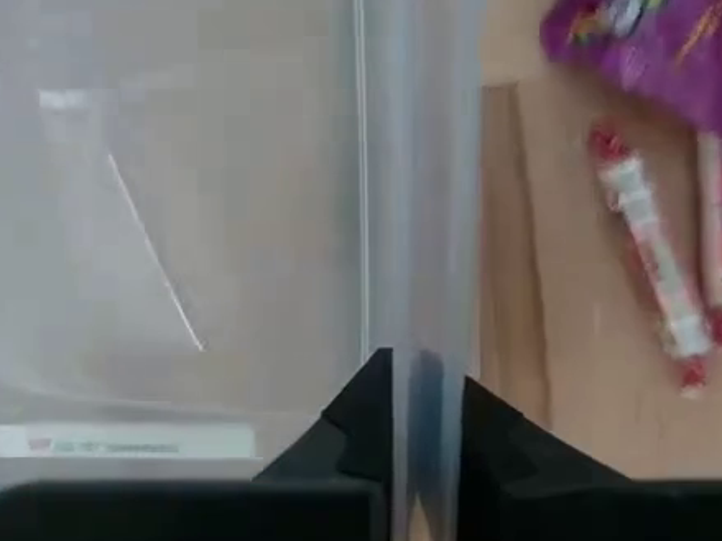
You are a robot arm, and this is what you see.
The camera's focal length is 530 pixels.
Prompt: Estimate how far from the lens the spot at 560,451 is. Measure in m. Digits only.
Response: 0.065

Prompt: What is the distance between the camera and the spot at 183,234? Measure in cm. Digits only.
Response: 18.2

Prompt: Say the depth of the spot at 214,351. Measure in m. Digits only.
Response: 0.185

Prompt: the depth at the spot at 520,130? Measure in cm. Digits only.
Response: 17.2

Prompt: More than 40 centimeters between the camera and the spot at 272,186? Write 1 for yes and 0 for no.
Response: 0

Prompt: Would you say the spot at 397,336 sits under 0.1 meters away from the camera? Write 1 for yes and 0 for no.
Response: 0

